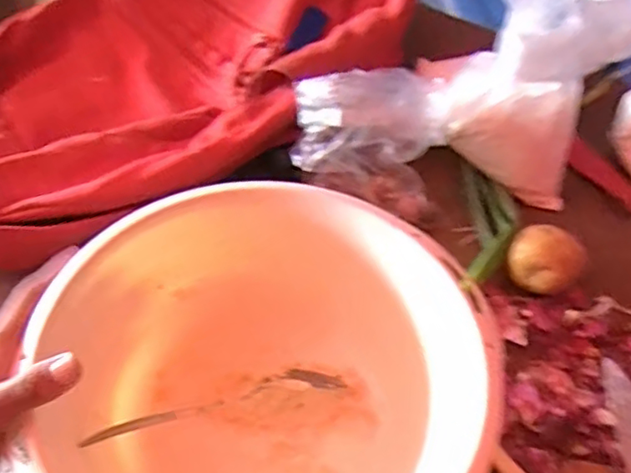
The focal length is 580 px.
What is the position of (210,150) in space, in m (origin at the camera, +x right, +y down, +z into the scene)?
(-0.084, -0.065, 0.461)

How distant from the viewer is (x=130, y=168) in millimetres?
441

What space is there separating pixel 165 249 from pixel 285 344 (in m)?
0.11

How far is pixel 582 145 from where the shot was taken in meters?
0.54

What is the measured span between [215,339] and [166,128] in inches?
7.45

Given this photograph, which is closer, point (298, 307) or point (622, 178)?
point (298, 307)

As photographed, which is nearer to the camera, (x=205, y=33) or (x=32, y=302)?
(x=32, y=302)

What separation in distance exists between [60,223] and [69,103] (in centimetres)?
18.4

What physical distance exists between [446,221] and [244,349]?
19.8 centimetres

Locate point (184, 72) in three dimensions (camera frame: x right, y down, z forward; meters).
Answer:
(-0.130, -0.156, 0.581)

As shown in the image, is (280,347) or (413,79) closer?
(280,347)

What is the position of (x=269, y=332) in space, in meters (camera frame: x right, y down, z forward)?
(-0.034, 0.069, 0.409)

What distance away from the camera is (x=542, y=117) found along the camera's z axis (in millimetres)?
479

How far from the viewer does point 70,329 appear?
33.0 cm

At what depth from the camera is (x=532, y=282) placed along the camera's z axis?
1.433 ft

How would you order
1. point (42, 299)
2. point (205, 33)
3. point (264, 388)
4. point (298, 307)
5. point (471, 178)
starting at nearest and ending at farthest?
1. point (42, 299)
2. point (264, 388)
3. point (298, 307)
4. point (471, 178)
5. point (205, 33)

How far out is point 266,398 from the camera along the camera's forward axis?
0.37 metres

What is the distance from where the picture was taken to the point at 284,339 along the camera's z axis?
409mm

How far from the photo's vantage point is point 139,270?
371mm

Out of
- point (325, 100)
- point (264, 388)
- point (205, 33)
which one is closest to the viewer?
point (264, 388)

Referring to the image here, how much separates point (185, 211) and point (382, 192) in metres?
0.17

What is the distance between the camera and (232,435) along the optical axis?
362mm

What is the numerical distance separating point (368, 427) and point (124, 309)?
178mm
